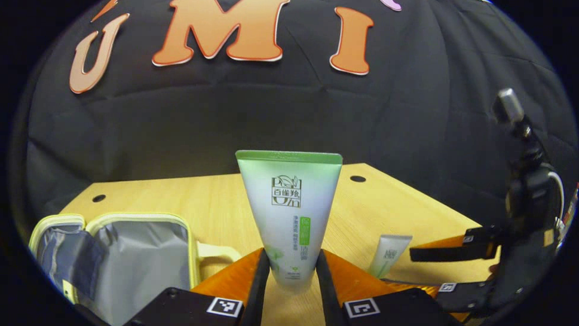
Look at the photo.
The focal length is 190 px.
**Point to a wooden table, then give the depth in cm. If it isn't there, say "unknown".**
(x=199, y=201), 46.6 cm

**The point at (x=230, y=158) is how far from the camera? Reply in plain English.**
About 61.7 cm.

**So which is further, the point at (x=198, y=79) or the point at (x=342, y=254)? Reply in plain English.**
The point at (x=198, y=79) is farther.

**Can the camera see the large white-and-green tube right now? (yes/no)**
yes

